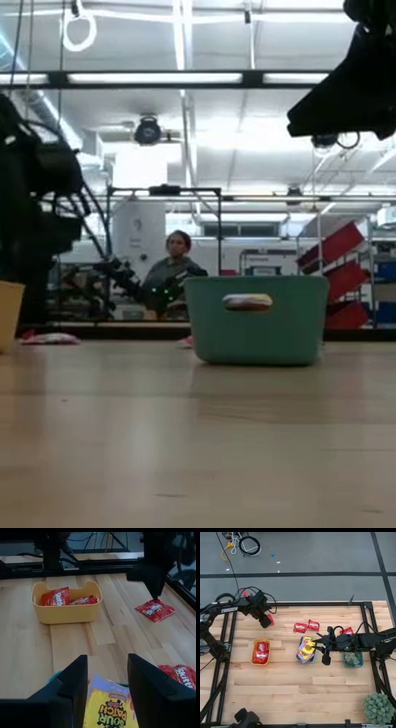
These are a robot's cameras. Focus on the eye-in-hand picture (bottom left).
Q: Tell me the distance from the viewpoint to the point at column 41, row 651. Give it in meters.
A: 0.343m.
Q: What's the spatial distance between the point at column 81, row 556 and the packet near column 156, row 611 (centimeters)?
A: 36.5cm.
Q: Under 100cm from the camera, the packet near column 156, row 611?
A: Yes.
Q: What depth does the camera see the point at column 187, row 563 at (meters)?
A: 0.372m.
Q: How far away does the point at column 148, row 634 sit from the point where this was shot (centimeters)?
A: 40.9cm.
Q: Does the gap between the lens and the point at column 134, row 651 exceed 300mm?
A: Yes.
